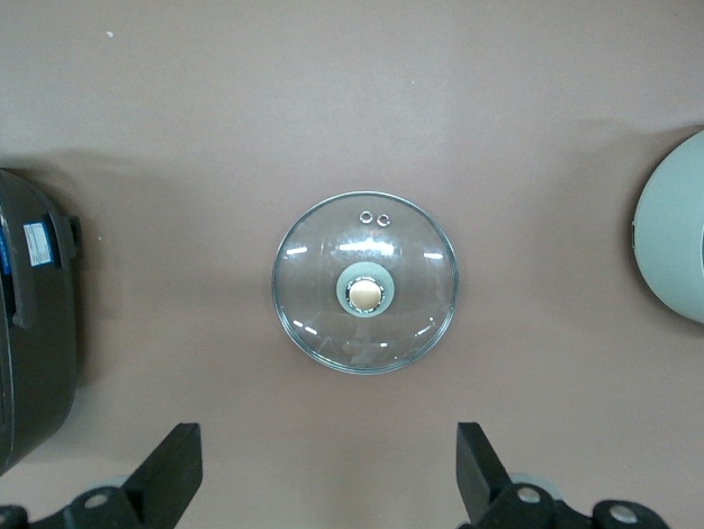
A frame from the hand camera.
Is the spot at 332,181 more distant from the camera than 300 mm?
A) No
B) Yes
B
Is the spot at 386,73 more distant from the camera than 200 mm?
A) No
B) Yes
B
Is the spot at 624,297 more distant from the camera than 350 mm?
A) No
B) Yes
B
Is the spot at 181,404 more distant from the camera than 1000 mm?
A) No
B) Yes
A
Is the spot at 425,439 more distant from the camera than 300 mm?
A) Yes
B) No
A
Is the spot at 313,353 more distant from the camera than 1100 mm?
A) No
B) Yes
A
